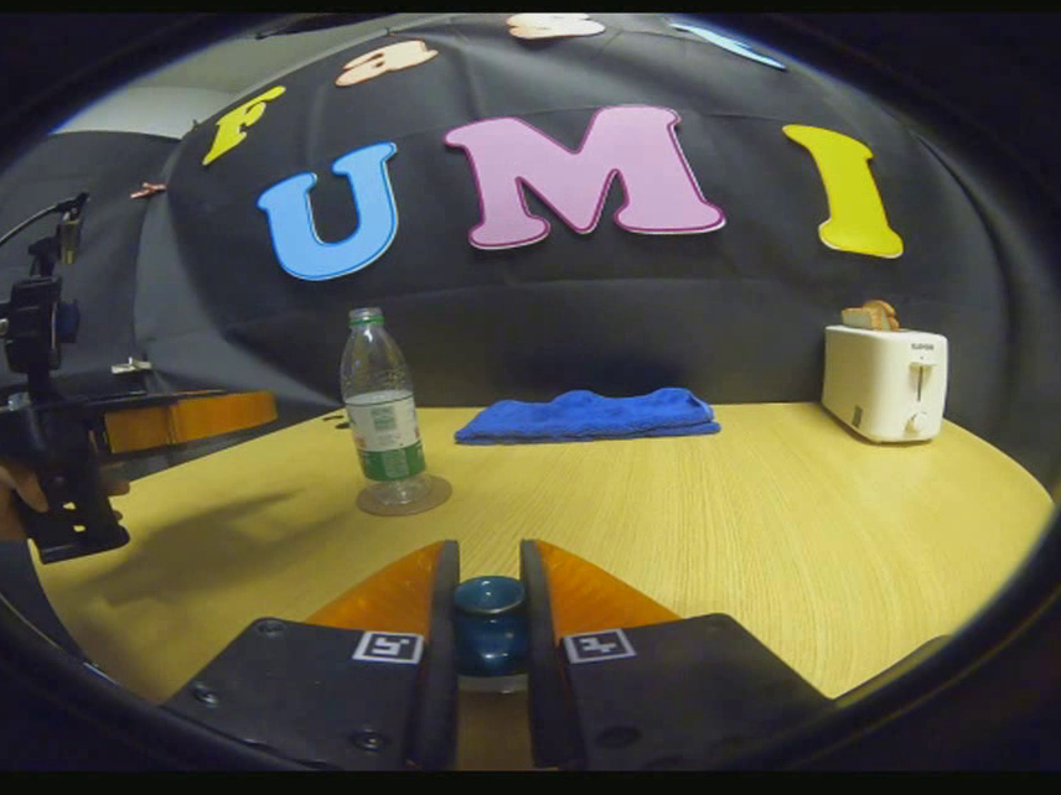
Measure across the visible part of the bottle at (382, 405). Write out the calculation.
Physical size ≈ 6.3 cm
Edge pixels: (347, 412), (413, 400)
Size in the image = √((413 - 347)² + (412 - 400)²) = 67 px
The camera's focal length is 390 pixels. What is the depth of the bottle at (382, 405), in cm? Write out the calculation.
Depth = focal length · physical size / size in the image = 390 · 6.3 / 67 = 36.7 cm
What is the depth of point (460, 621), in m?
0.10
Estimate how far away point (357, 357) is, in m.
0.34
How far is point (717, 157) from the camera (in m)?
0.39
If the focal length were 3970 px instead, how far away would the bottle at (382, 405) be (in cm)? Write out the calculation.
Depth = focal length · physical size / size in the image = 3970 · 6.3 / 67 = 373.3 cm
